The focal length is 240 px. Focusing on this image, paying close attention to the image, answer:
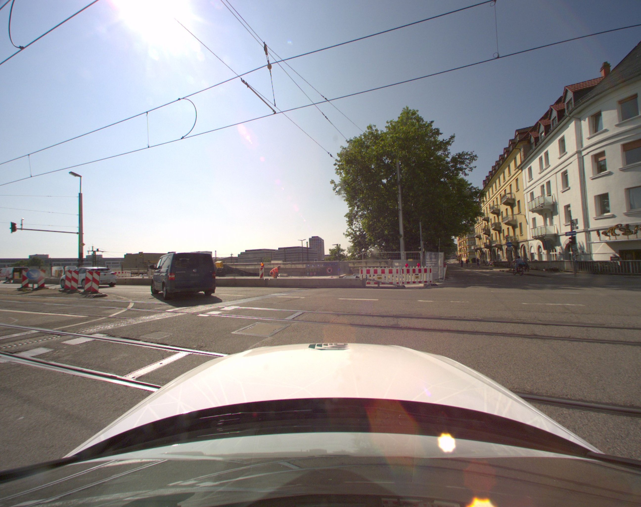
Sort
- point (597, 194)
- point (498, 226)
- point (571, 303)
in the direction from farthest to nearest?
point (498, 226) → point (597, 194) → point (571, 303)

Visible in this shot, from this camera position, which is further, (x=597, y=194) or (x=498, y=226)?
(x=498, y=226)

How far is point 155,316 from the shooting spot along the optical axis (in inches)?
262

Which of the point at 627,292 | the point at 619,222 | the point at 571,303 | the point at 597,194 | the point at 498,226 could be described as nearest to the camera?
the point at 571,303

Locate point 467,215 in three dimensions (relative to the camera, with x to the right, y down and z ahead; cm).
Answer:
(1323, -333, 2230)

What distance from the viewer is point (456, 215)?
2067 cm

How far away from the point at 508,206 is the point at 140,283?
176 feet

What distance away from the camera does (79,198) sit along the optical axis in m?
27.6

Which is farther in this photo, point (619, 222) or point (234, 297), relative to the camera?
point (619, 222)

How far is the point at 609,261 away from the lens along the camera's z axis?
19471mm

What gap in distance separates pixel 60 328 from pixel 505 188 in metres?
56.1

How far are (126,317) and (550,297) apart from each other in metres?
13.5

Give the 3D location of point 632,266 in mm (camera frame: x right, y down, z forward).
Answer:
(20218, 953, 15783)

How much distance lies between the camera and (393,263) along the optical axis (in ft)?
72.0

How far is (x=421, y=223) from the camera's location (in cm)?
2143

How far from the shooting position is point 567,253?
24.8 metres

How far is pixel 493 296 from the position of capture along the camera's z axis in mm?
8739

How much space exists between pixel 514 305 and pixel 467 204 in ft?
58.0

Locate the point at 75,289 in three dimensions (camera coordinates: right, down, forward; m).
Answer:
(-14.03, 2.07, 13.51)

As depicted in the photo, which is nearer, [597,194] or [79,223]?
[597,194]

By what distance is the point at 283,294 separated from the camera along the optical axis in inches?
413

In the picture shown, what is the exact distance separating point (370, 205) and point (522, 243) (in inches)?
1153

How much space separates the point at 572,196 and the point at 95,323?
34.7 metres
